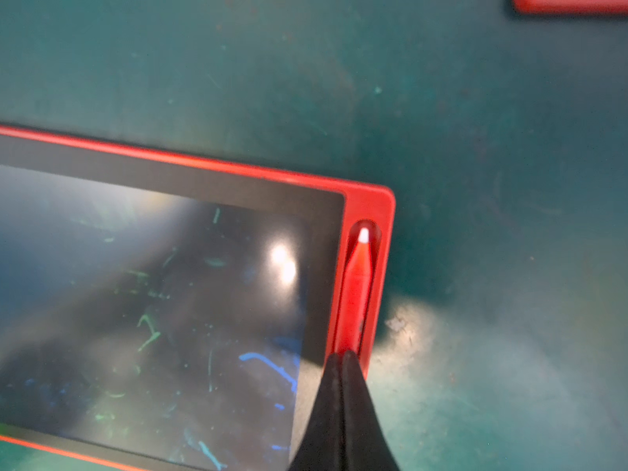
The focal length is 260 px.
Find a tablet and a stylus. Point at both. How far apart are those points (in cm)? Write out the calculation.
Tablet: at (150, 270), depth ≈ 9.2 cm
Stylus: at (357, 273), depth ≈ 8.4 cm
Gap in the image plane ≈ 7.2 cm
Depth gap = 9.2 - 8.4 = 0.8 cm
Distance = √(gap in the image plane² + depth gap²) = √(7.2² + 0.8²) = 7.2 cm
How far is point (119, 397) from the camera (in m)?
0.110
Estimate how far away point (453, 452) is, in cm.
10.8
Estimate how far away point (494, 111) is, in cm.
7.3
